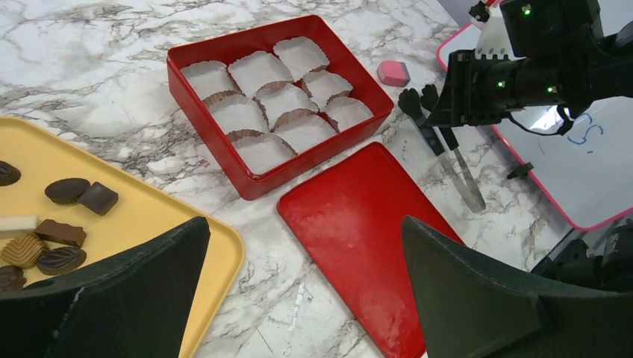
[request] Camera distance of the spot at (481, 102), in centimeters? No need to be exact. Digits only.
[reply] 42
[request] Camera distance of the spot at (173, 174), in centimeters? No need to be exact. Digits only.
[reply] 38
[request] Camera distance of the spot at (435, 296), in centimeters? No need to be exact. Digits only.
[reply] 11
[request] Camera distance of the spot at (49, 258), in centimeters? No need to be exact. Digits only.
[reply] 29
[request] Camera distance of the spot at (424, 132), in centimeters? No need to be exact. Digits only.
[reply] 53
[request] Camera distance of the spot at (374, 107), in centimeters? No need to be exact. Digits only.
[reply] 50
